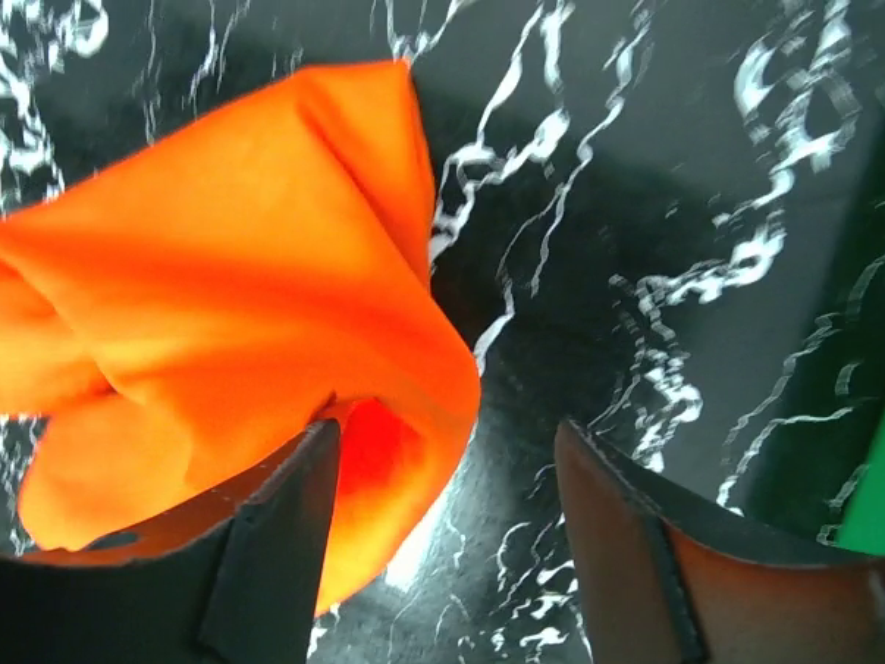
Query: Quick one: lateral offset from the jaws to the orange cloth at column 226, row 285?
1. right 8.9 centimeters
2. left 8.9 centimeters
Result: 2
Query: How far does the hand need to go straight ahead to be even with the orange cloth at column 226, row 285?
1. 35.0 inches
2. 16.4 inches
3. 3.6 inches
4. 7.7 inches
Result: 3
